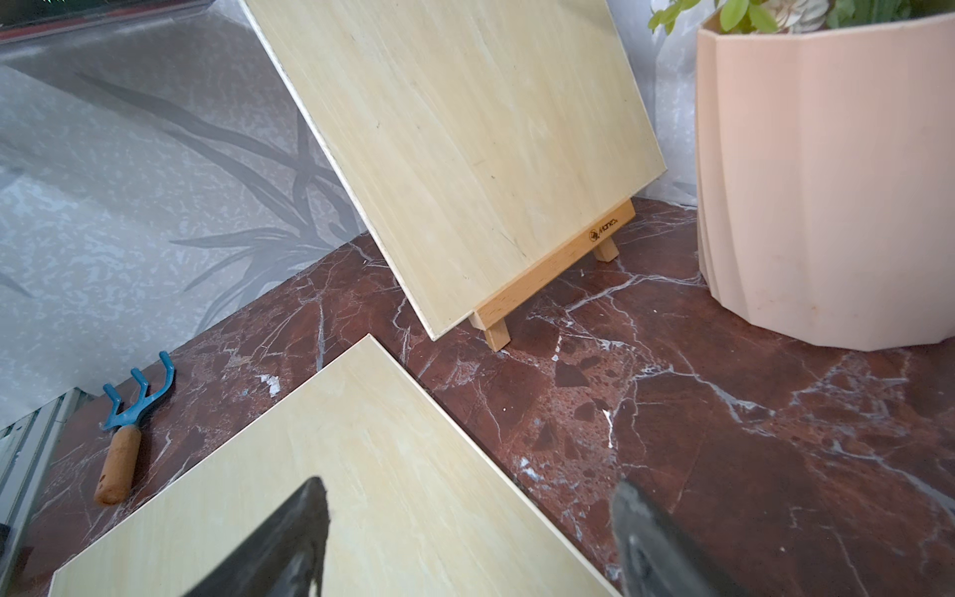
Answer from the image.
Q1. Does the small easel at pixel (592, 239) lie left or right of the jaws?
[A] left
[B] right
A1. [B] right

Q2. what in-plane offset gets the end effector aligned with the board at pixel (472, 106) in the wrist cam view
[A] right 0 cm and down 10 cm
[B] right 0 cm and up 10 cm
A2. [B] right 0 cm and up 10 cm

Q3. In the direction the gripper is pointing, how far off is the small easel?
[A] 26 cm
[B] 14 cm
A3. [A] 26 cm

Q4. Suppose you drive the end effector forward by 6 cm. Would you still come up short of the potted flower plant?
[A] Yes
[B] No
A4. [A] Yes

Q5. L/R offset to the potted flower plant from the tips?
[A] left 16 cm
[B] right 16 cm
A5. [B] right 16 cm

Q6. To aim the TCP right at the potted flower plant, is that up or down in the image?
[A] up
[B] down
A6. [A] up

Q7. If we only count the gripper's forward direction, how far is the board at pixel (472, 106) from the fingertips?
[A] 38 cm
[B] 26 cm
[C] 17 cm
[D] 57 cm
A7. [B] 26 cm

